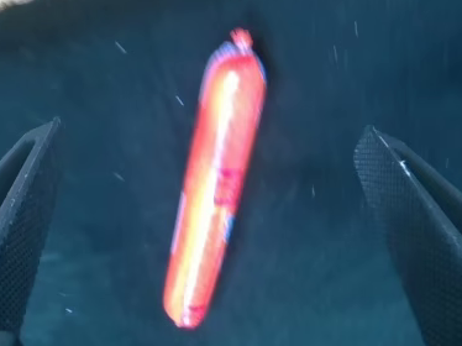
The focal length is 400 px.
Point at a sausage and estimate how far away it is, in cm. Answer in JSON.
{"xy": [216, 178], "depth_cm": 19.6}
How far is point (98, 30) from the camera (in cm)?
18.8
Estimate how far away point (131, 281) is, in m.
0.257
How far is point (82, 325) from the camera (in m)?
0.272
